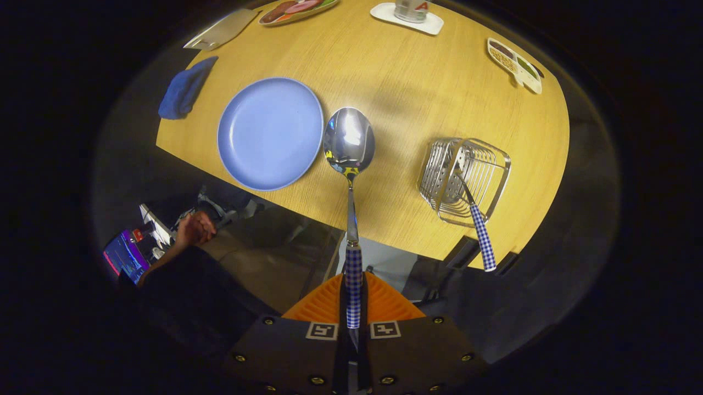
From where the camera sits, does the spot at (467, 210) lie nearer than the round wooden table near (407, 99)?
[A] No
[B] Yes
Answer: A
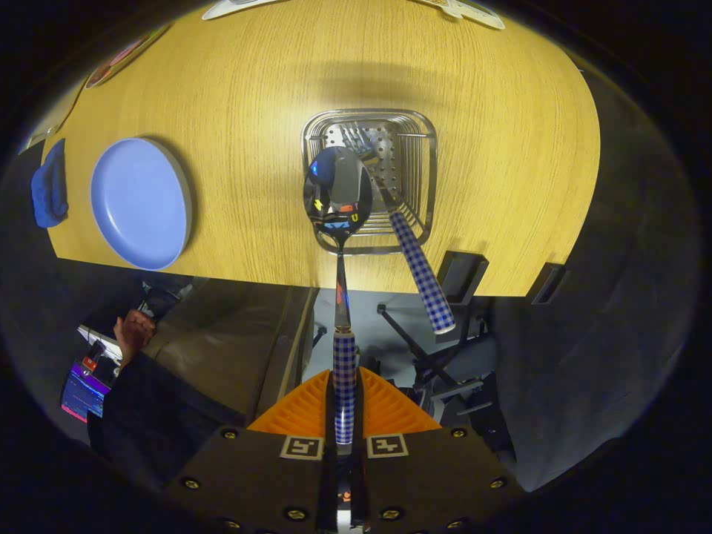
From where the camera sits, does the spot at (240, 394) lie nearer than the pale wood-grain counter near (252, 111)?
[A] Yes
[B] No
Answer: B
